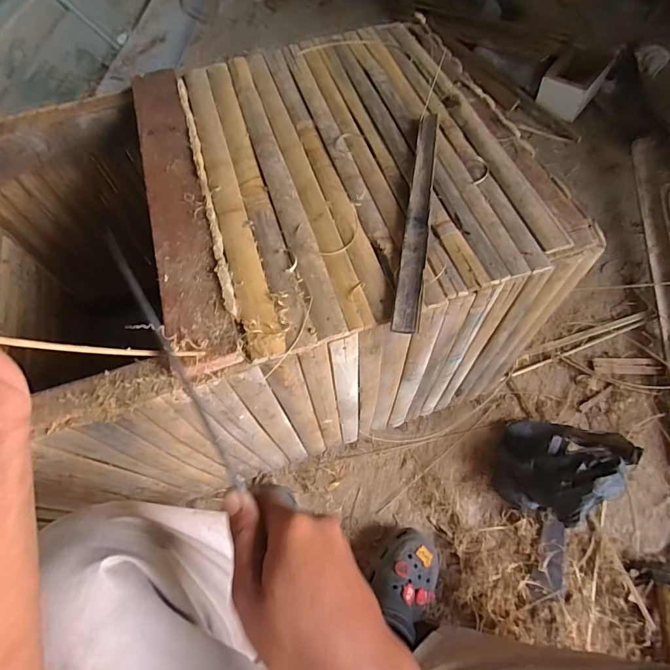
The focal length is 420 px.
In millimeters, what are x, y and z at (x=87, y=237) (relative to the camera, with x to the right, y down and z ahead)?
(-448, -176, 753)

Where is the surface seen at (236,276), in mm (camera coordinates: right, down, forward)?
(-95, -57, 403)

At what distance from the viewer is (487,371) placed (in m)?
0.650

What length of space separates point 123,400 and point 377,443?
0.491 m

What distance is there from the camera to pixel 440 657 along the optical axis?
51.8 cm

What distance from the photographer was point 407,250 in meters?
0.399

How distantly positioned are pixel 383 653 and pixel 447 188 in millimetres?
401

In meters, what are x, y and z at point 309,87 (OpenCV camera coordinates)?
(-0.034, -0.322, 0.541)

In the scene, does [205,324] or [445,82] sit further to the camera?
[445,82]

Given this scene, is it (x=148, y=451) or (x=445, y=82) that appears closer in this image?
(x=148, y=451)

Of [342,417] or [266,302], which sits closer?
[266,302]

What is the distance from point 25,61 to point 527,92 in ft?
4.742

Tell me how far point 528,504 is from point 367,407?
34.9 centimetres

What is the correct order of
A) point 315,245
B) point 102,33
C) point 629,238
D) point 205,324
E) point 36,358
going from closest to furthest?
point 205,324, point 315,245, point 36,358, point 629,238, point 102,33

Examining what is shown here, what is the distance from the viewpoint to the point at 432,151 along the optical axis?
1.495ft

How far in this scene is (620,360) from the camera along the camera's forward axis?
0.819 metres

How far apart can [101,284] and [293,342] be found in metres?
0.619

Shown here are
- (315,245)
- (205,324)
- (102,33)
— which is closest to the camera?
(205,324)

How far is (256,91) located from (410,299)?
0.373m

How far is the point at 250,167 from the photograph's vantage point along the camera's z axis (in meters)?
0.475

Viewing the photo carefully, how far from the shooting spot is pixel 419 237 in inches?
15.93

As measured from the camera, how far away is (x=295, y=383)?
0.423m

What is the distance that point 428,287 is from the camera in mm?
385
